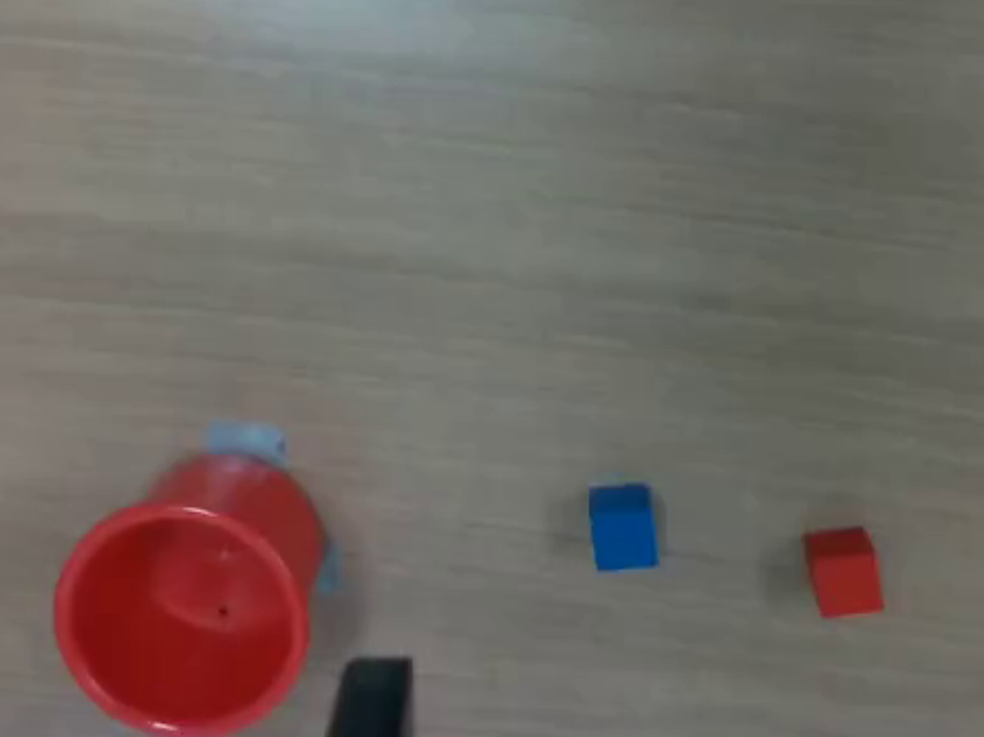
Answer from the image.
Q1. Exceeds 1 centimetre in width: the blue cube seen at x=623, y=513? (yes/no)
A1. yes

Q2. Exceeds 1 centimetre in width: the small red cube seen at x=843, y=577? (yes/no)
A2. yes

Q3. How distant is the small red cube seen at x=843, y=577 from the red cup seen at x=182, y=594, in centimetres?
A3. 27.4

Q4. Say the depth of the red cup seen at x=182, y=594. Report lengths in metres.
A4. 0.574

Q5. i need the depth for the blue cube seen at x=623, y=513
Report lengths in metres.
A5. 0.538

